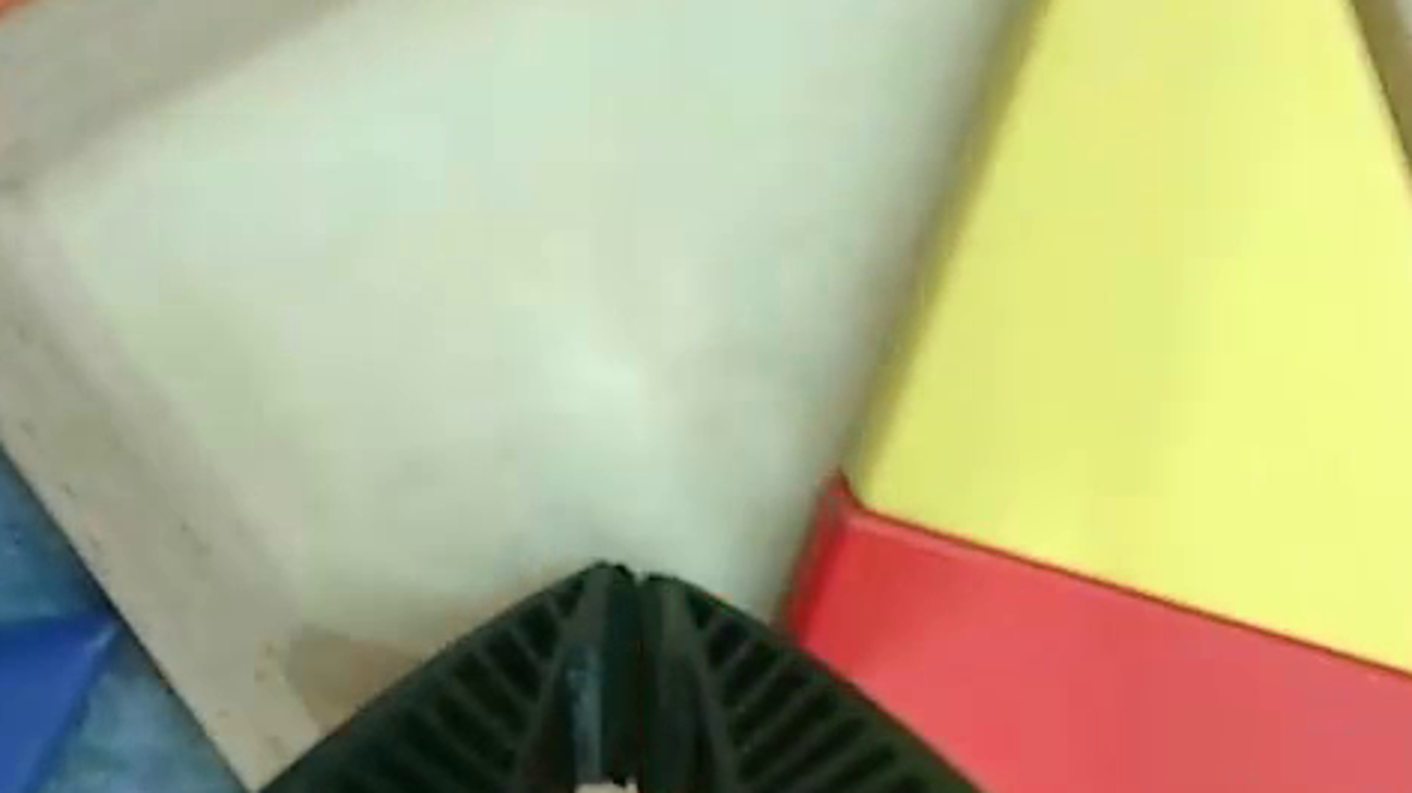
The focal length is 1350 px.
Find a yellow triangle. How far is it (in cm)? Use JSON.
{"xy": [1186, 381], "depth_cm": 10.7}
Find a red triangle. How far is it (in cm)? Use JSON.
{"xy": [1168, 743], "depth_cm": 11.6}
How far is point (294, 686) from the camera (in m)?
0.118
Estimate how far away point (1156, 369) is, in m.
0.106
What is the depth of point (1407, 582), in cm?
11.1
